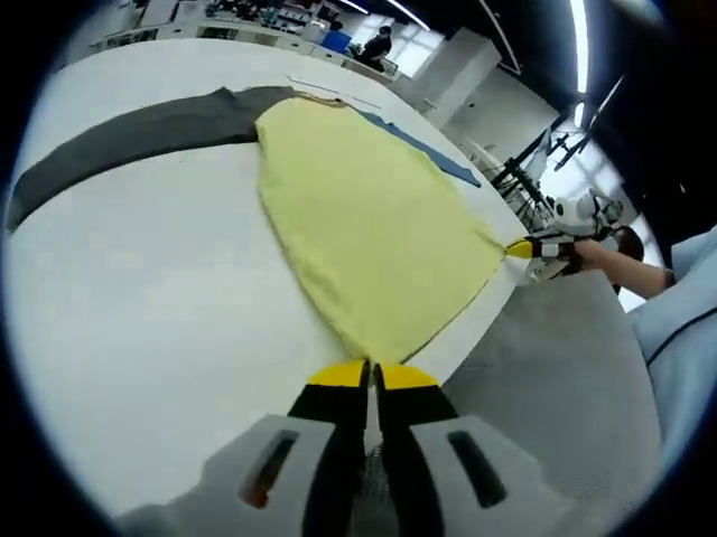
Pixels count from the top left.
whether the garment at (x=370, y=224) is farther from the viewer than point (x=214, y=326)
yes
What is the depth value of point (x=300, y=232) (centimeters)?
Somewhere near 16.4 centimeters.
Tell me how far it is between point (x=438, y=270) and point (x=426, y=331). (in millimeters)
Estimated: 77 millimeters.
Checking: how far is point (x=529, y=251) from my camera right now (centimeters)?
Estimated at 33.7 centimeters.
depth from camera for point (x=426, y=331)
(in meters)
About 0.175 meters.
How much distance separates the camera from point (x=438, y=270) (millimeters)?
230 millimeters.
